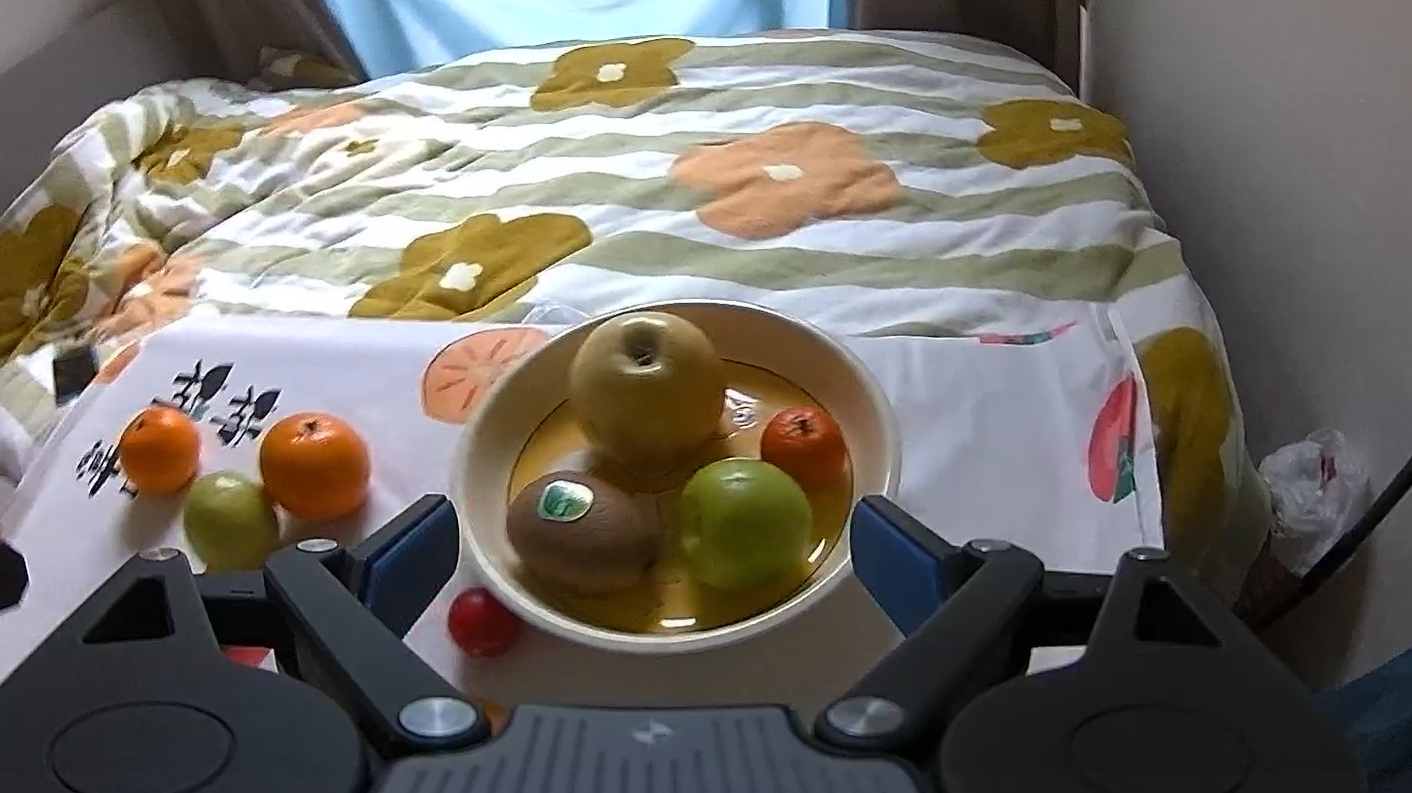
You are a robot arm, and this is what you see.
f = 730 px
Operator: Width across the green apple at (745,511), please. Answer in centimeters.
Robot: 5.1 cm
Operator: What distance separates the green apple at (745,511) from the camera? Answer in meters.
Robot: 0.265 m
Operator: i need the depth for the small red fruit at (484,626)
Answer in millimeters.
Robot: 275 mm
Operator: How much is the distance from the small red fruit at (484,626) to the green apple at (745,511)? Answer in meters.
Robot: 0.116 m
